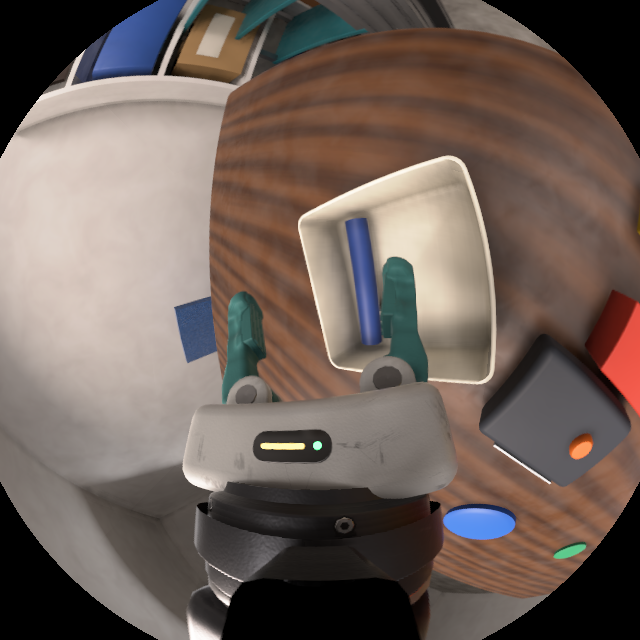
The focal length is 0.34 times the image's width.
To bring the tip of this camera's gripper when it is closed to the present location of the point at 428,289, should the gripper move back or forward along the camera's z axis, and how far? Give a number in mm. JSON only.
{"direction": "forward", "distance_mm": 34}

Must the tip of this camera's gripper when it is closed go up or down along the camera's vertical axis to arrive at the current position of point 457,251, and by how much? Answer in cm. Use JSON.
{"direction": "up", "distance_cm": 3.2}

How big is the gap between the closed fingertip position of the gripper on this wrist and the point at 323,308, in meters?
0.057

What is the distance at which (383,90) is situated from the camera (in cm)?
11.0

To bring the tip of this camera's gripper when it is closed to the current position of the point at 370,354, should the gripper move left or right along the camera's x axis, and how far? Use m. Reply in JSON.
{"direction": "right", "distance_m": 0.046}

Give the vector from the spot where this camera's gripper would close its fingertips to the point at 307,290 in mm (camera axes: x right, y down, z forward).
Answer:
(-14, -17, 136)

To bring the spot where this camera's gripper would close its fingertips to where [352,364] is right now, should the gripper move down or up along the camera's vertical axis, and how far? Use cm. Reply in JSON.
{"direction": "down", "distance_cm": 5.5}

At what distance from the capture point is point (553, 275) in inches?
3.29

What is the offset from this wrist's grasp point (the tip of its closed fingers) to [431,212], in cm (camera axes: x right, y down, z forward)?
(8.5, -6.3, 1.2)

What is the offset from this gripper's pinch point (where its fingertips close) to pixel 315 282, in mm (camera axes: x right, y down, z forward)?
(-2, -12, 50)

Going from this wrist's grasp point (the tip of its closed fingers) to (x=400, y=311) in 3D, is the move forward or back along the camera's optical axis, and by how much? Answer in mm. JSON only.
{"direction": "back", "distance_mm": 39}

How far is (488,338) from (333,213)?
157mm

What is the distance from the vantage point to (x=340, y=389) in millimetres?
271

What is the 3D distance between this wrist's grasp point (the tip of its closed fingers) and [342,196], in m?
0.066

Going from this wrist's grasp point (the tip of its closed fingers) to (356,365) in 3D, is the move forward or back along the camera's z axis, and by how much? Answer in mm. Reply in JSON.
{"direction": "forward", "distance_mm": 49}

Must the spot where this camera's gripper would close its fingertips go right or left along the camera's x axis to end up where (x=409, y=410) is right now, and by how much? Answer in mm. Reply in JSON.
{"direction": "right", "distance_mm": 21}

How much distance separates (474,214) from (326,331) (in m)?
0.148

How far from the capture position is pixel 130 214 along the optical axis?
80.9 centimetres

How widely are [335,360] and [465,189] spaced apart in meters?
0.173

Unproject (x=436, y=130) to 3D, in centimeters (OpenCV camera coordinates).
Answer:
(9.1, -14.8, 10.4)
